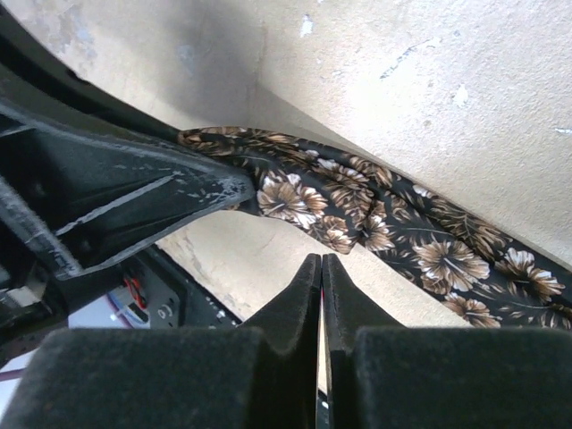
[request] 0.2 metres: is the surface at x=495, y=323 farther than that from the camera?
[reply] No
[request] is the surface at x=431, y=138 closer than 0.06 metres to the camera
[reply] No
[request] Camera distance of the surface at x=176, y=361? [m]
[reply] 0.033 metres
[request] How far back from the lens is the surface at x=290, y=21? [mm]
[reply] 167 millimetres
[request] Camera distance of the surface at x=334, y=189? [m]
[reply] 0.168 metres
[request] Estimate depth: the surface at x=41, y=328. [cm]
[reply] 31.4 centimetres
